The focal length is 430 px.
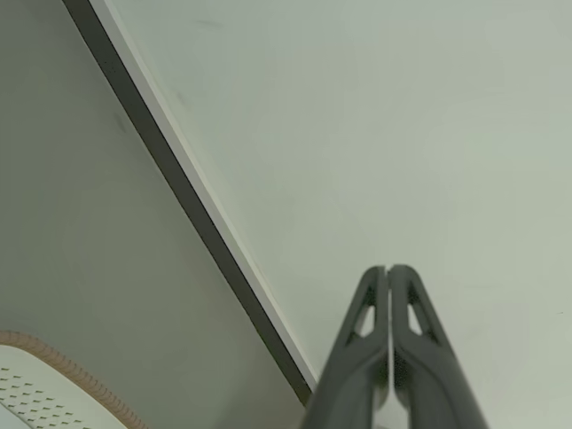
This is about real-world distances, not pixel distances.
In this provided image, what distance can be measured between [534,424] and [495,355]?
22.8 cm

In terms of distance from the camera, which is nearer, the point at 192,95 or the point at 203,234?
the point at 192,95

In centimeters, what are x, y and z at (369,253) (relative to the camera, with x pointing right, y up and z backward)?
(14.5, -6.7, -74.7)

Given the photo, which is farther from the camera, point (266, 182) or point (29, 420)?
point (266, 182)

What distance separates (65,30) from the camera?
0.689 m

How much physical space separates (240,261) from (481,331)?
0.472m

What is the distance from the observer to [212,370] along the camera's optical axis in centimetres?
78.4

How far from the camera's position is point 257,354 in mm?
906

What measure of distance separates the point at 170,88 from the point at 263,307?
420mm

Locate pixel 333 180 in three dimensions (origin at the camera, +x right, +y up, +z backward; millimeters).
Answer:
(76, 55, -704)

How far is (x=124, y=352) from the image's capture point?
0.646 meters

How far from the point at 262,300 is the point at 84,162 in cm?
38.2

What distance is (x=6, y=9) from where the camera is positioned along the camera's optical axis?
619 mm

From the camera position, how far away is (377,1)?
1.850ft

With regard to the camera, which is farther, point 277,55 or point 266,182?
point 266,182

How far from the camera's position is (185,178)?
30.72 inches

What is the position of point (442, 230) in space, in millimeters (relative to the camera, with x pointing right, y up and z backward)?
(257, -26, -684)

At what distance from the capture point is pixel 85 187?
2.164 ft

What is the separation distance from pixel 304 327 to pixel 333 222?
261mm

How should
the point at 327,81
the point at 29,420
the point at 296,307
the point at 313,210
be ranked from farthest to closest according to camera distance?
the point at 296,307
the point at 313,210
the point at 327,81
the point at 29,420

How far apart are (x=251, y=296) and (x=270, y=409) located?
248 millimetres

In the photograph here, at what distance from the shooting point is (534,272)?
2.176 feet

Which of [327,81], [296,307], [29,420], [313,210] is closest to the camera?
[29,420]
